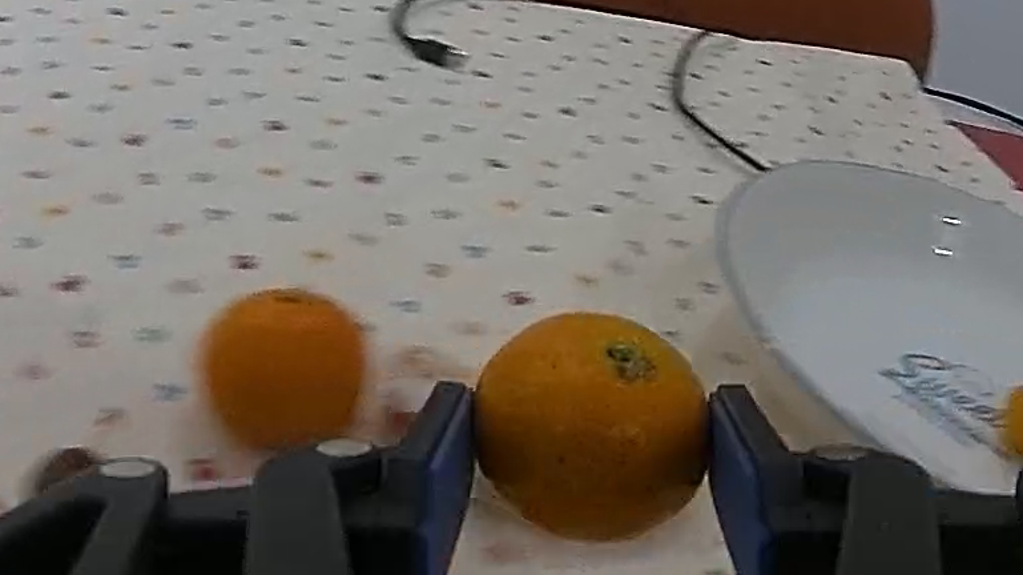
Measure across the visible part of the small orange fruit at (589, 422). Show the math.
Physical span ≈ 3.3 cm
Edge pixels: (589, 313), (589, 538)
Span in the image = 538 − 313 = 225 px
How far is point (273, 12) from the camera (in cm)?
46.8
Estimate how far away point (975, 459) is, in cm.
30.5
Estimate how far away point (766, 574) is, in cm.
10.1
